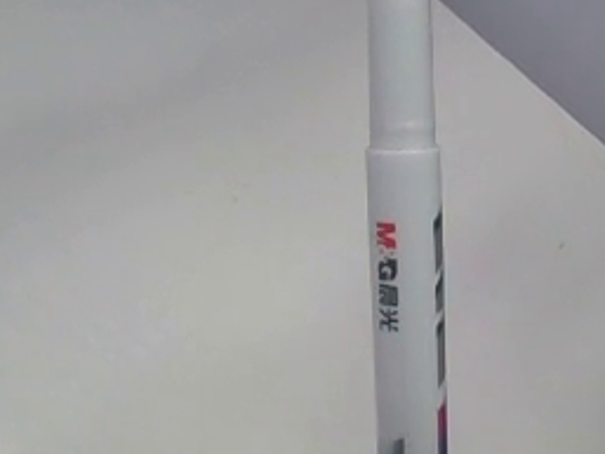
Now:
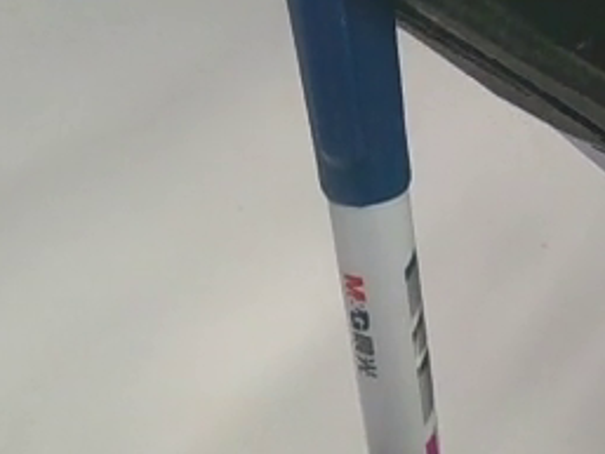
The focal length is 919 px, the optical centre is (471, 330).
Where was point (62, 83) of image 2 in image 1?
[55, 65]
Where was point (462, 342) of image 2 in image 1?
[463, 345]
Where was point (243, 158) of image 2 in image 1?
[242, 147]
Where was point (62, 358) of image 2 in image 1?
[23, 349]
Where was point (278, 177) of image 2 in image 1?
[278, 168]
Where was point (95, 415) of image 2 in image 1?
[53, 410]
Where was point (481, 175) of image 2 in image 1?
[499, 171]
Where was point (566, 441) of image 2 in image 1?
out of view
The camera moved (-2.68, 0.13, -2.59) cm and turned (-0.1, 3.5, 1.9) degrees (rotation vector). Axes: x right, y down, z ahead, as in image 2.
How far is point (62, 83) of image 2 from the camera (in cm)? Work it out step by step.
Match in image 1: (55, 65)
Lens distortion: small
Corrected for the turn = (55, 65) rotated by (0.1, -3.5, -1.9) degrees = (-24, 70)
Disparity in x = -24 - 62 = -86 px
Pixels from centre = -24 - 471 = -495 px
Depth = (focal length · move right - pixels from centre · move ahead) / disparity = (919 · (-2.68) - (-495) · (-2.59)) / (-86) = (-2462.92 - 1282.05) / (-86) = -3744.97 / (-86) = 43.5 cm
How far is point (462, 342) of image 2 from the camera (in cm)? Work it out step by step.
Match in image 1: (463, 345)
Lens distortion: small
Corrected for the turn = (463, 345) rotated by (0.1, -3.5, -1.9) degrees = (407, 345)
Disparity in x = 407 - 462 = -55 px
Pixels from centre = 407 - 471 = -64 px
Depth = (focal length · move right - pixels from centre · move ahead) / disparity = (919 · (-2.68) - (-64) · (-2.59)) / (-55) = (-2462.92 - 165.76) / (-55) = -2628.68 / (-55) = 47.8 cm
